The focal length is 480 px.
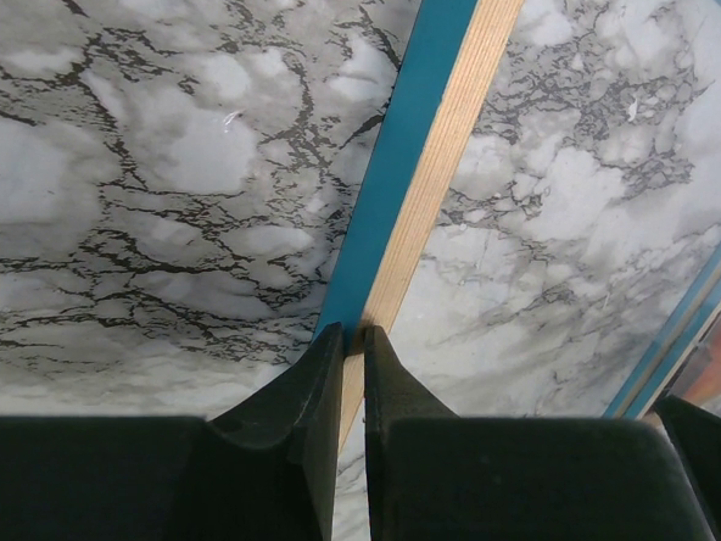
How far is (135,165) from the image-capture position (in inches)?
4.27

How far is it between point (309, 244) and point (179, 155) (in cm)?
4.6

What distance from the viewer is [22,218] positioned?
10.3 cm

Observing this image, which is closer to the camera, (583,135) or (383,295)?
(383,295)

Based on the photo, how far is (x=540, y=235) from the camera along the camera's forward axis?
20.5 centimetres

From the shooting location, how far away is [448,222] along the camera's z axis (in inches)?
6.74

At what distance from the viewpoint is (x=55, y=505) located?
31mm

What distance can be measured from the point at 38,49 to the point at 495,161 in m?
0.132

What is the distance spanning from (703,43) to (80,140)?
233 mm

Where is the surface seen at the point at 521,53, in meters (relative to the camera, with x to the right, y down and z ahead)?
(0.051, -0.068, 0.147)

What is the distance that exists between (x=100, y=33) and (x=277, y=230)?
6.1cm

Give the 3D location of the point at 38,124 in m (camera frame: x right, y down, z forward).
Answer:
(-0.064, -0.029, 0.096)

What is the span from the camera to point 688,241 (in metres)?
0.297

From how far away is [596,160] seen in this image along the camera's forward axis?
7.79 inches

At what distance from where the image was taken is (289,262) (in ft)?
0.474

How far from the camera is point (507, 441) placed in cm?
3.3

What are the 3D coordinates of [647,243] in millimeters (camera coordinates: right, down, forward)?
(164, -16, 266)

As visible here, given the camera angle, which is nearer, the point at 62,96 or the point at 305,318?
the point at 62,96

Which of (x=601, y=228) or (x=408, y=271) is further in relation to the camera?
(x=601, y=228)

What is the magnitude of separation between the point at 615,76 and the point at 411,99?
0.099 m

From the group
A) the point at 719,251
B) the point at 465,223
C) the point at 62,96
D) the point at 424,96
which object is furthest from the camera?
the point at 719,251

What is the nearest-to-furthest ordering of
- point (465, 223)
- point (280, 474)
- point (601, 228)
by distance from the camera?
point (280, 474)
point (465, 223)
point (601, 228)

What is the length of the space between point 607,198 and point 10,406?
235 millimetres
